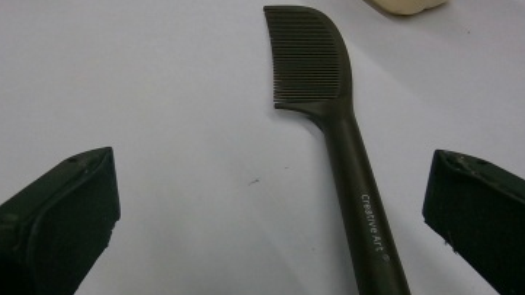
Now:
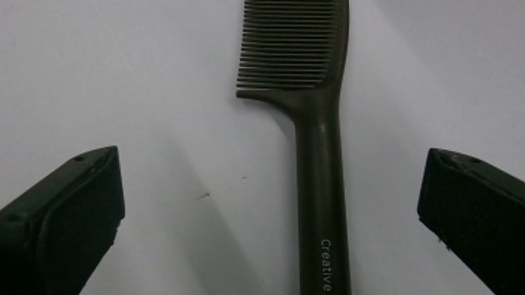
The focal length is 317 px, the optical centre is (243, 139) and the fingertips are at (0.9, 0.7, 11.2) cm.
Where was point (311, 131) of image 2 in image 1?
[336, 126]
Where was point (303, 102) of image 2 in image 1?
[325, 109]
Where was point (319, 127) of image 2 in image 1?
[341, 122]
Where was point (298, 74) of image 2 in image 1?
[319, 92]
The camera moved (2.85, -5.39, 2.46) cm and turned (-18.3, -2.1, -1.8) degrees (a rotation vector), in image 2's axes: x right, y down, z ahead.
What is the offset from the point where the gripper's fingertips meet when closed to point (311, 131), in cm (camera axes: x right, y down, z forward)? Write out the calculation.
In image 1: (336, 126)
Lens distortion: small
Without the rotation = (336, 126) rotated by (18.3, 2.1, 1.8) degrees = (358, 22)
Disparity in y = 22 - 131 = -109 px
Pixels from centre = 22 - 139 = -117 px
Depth = (focal length × move down - pixels from centre × move ahead) / disparity = (317 × (-5.39) - (-117) × 2.46) / (-109) = (-1708.63 - (-287.82)) / (-109) = -1420.81 / (-109) = 13.0 cm
Right of the camera = (x - centre x) × depth / focal length = (311 - 243) × 13.0 / 317 = 2.8 cm
Down from the camera = (y - centre y) × depth / focal length = (131 - 139) × 13.0 / 317 = -0.3 cm
From the fingertips = (right, down, depth) - fingertips = (2.8, -0.3, 13.0) - (0.9, 0.7, 11.2) = (1.9, -1.0, 1.8) cm
Is that point where the fingertips would close? no
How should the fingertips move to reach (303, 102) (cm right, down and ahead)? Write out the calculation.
In image 1: (325, 109)
Lens distortion: small
Without the rotation = (325, 109) rotated by (18.3, 2.1, 1.8) degrees = (348, 2)
Disparity in y = 2 - 102 = -100 px
Pixels from centre = 2 - 139 = -137 px
Depth = (focal length × move down - pixels from centre × move ahead) / disparity = (317 × (-5.39) - (-137) × 2.46) / (-100) = (-1708.63 - (-337.02)) / (-100) = -1371.61 / (-100) = 13.7 cm
Right of the camera = (x - centre x) × depth / focal length = (303 - 243) × 13.7 / 317 = 2.6 cm
Down from the camera = (y - centre y) × depth / focal length = (102 - 139) × 13.7 / 317 = -1.6 cm
From the fingertips = (right, down, depth) - fingertips = (2.6, -1.6, 13.7) - (0.9, 0.7, 11.2) = (1.7, -2.3, 2.5) cm
Is that point where the fingertips would close? no
